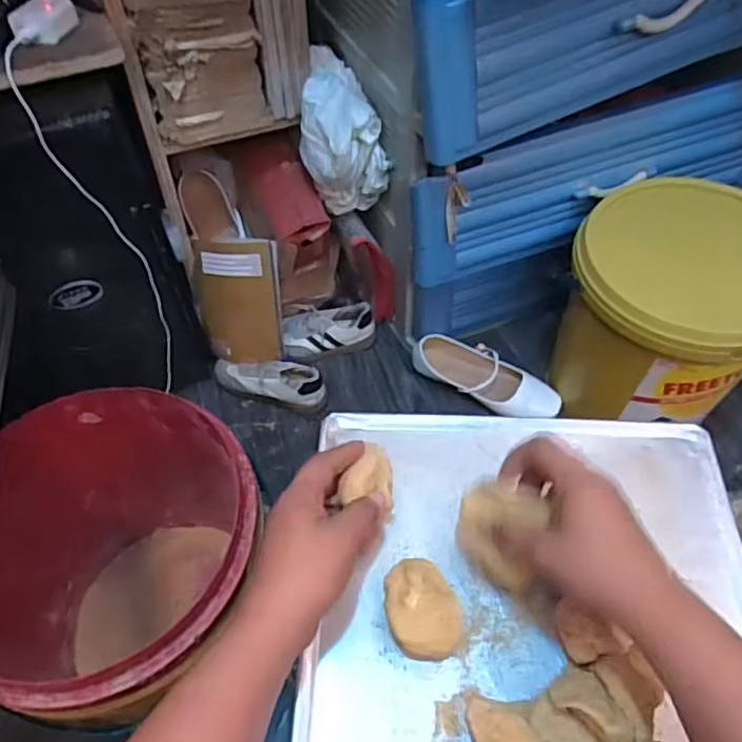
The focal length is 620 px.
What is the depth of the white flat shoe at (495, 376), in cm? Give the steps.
Edge pixels: (417, 341), (557, 415)
True size across the line of sight ≈ 25.8 cm
Size in the image = √((557 - 417)² + (415 - 341)²) = 158 px
Depth = focal length × true size / size in the image = 620 × 25.8 / 158 = 101.2 cm
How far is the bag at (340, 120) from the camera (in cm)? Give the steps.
Edge pixels: (316, 44), (359, 210)
True size across the line of sight ≈ 24.7 cm
Size in the image = √((359 - 316)² + (210 - 44)²) = 171 px
Depth = focal length × true size / size in the image = 620 × 24.7 / 171 = 89.6 cm
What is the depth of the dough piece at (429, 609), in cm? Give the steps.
Edge pixels: (423, 559), (423, 660)
True size across the line of sight ≈ 7.0 cm
Size in the image = 660 - 559 = 101 px
Depth = focal length × true size / size in the image = 620 × 7.0 / 101 = 43.0 cm
